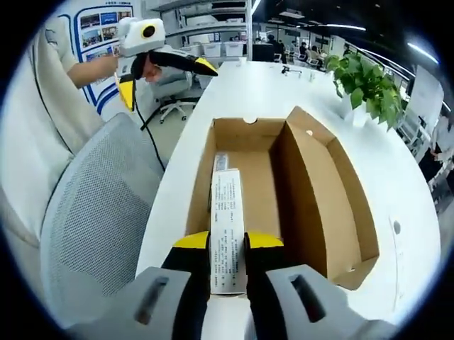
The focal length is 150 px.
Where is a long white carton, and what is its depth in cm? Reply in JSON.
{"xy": [227, 241], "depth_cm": 10.7}
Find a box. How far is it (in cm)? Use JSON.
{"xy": [284, 191], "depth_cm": 26.4}
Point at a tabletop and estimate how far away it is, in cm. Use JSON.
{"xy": [241, 85], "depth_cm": 67.7}
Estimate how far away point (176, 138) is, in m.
1.68
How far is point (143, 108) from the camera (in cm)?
174.9
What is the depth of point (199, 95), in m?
2.21
